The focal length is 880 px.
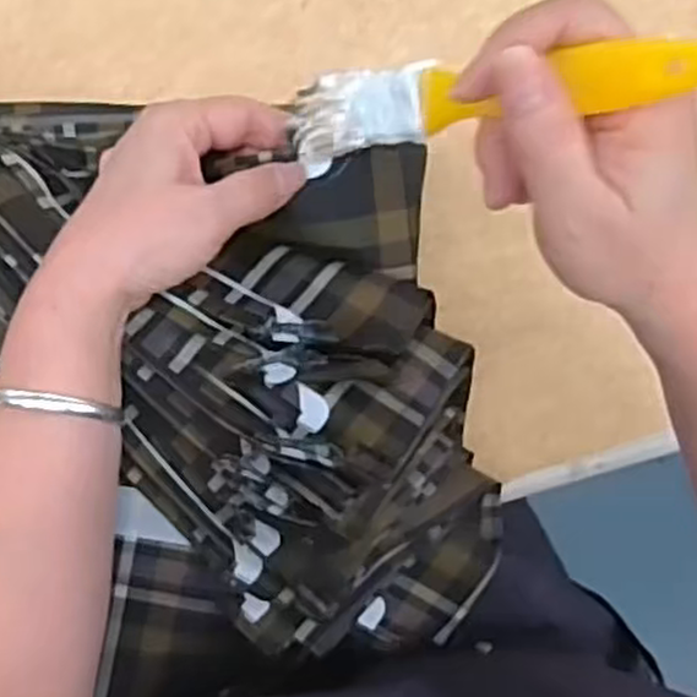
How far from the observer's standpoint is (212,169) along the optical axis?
415mm

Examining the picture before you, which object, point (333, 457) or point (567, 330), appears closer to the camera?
point (333, 457)

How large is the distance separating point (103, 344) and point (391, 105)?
0.475ft

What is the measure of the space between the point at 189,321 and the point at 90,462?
0.289 feet

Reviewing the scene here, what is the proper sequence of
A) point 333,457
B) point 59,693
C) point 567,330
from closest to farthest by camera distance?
point 59,693 < point 333,457 < point 567,330

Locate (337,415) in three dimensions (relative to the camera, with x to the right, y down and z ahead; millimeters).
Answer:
(-7, 32, 401)

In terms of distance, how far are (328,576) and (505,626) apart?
6.15 inches

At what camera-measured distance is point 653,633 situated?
0.615 meters

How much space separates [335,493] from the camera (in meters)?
0.398

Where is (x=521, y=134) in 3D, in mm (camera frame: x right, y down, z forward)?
(52, -65, 306)

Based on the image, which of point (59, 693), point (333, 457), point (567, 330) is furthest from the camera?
point (567, 330)

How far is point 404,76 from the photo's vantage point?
0.353 metres

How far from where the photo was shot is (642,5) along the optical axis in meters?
0.526

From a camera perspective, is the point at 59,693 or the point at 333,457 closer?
the point at 59,693

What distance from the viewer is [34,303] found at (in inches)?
13.74

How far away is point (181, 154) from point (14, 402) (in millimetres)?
122

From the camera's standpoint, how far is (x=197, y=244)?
36.6cm

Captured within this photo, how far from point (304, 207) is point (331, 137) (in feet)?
0.207

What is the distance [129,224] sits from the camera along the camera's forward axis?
354mm

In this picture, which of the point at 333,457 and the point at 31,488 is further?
the point at 333,457

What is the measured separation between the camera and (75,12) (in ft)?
1.591

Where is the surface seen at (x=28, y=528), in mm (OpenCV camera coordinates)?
(-125, 70, 323)

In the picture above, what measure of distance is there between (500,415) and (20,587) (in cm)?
26.3
